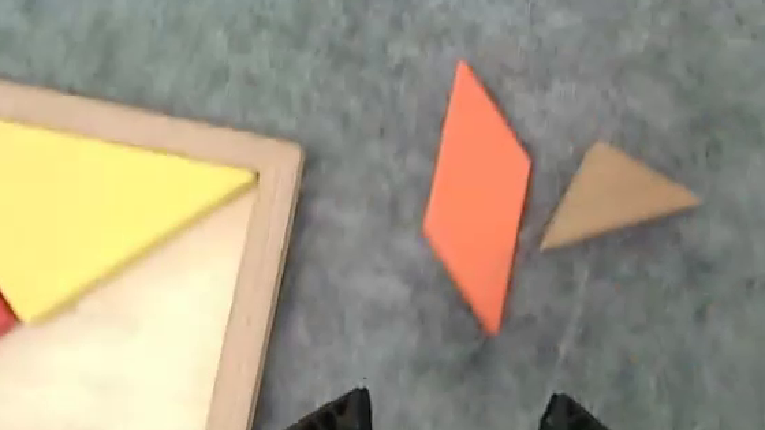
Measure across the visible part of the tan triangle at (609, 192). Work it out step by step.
True size: about 2.5 cm
Opposite edges: (595, 144), (620, 227)
Size in the image = sqrt((620 - 595)^2 + (227 - 144)^2) = 87 px
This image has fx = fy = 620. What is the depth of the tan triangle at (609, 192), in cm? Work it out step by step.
Depth = focal length * true size / size in the image = 620 * 2.5 / 87 = 17.8 cm
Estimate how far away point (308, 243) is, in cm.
17.4
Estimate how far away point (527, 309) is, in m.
0.178
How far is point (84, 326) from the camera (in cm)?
16.7
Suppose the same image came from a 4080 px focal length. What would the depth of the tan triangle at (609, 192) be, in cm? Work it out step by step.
Depth = focal length * true size / size in the image = 4080 * 2.5 / 87 = 117.2 cm
